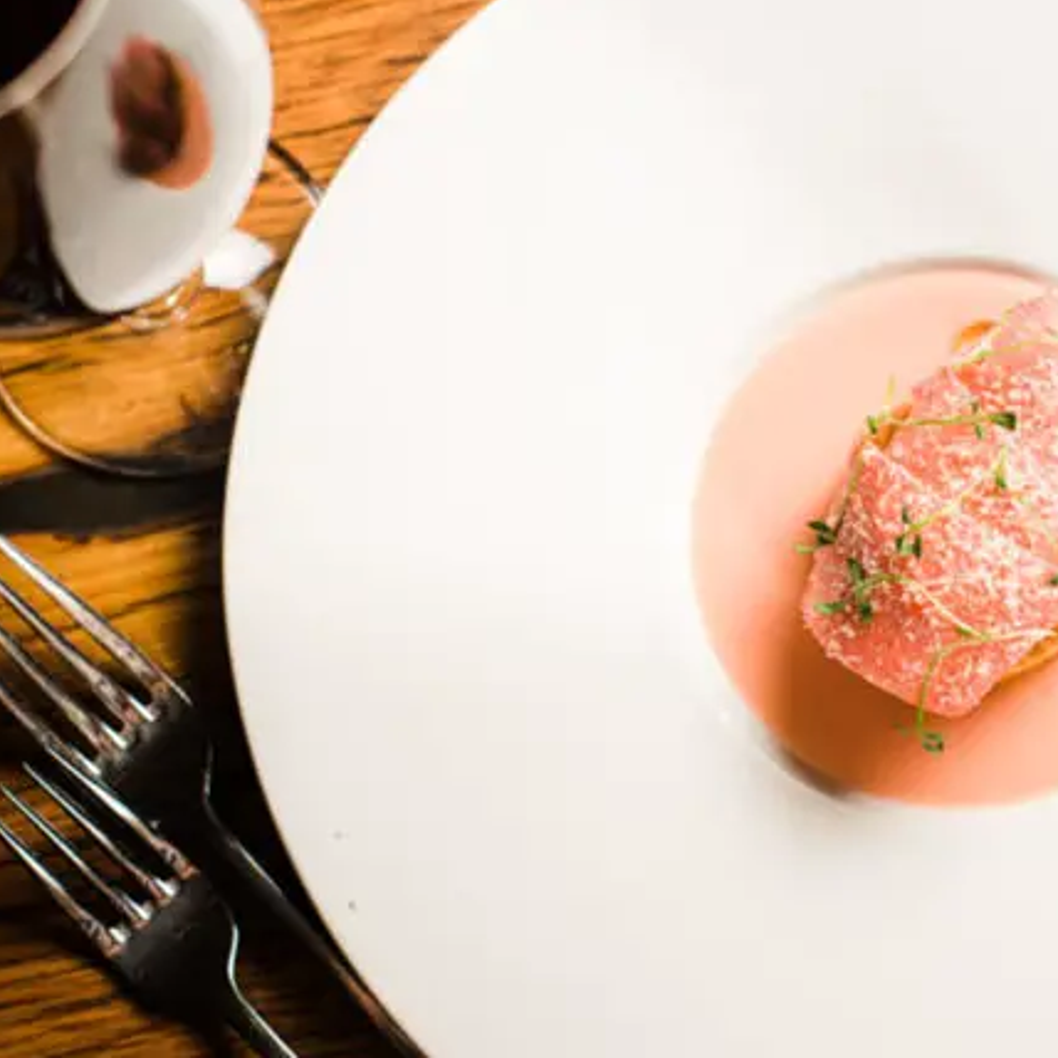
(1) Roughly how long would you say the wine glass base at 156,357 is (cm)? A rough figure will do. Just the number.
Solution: 7
